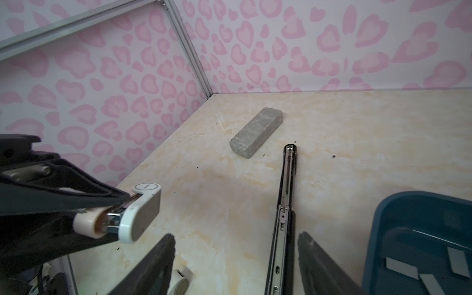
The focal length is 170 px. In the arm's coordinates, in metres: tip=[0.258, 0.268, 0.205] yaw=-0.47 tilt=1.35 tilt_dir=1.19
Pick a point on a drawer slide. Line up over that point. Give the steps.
Drawer slide: at (286, 199)
Spot straight below the gripper: below the image
Offset right in the image: about 0.033 m
Offset up in the image: about 0.125 m
Image right, in the arm's axes = (cos(yaw), sin(yaw)) = (cos(-0.47), sin(-0.47)) = (0.892, -0.453)
Image up, in the arm's axes = (-sin(yaw), cos(yaw)) = (0.453, 0.892)
Move = offset right * image right + offset up * image up = 0.033 * (0.892, -0.453) + 0.125 * (0.453, 0.892) = (0.086, 0.097) m
Goal = tip + move = (0.258, 0.268) + (0.086, 0.097) = (0.344, 0.365) m
Length of the move = sqrt(0.086^2 + 0.097^2) = 0.130 m
Lined up before the move (within 0.02 m)? 0.130 >= 0.02, so no
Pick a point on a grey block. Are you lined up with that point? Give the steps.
Grey block: at (256, 131)
Spot straight below the gripper: below the image
Offset right in the image: about 0.006 m
Offset up in the image: about 0.311 m
Image right, in the arm's axes = (cos(yaw), sin(yaw)) = (cos(-0.47), sin(-0.47)) = (0.892, -0.453)
Image up, in the arm's axes = (-sin(yaw), cos(yaw)) = (0.453, 0.892)
Move = offset right * image right + offset up * image up = 0.006 * (0.892, -0.453) + 0.311 * (0.453, 0.892) = (0.146, 0.275) m
Goal = tip + move = (0.258, 0.268) + (0.146, 0.275) = (0.404, 0.543) m
Length of the move = sqrt(0.146^2 + 0.275^2) = 0.311 m
Lined up (within 0.02 m)? 0.311 >= 0.02, so no
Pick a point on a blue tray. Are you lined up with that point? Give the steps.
Blue tray: at (378, 230)
Spot straight below the gripper: below the image
Offset right in the image: about 0.120 m
Offset up in the image: about 0.042 m
Image right, in the arm's axes = (cos(yaw), sin(yaw)) = (cos(-0.47), sin(-0.47)) = (0.892, -0.453)
Image up, in the arm's axes = (-sin(yaw), cos(yaw)) = (0.453, 0.892)
Move = offset right * image right + offset up * image up = 0.120 * (0.892, -0.453) + 0.042 * (0.453, 0.892) = (0.126, -0.017) m
Goal = tip + move = (0.258, 0.268) + (0.126, -0.017) = (0.384, 0.251) m
Length of the move = sqrt(0.126^2 + (-0.017)^2) = 0.127 m
Lined up (within 0.02 m)? 0.127 >= 0.02, so no
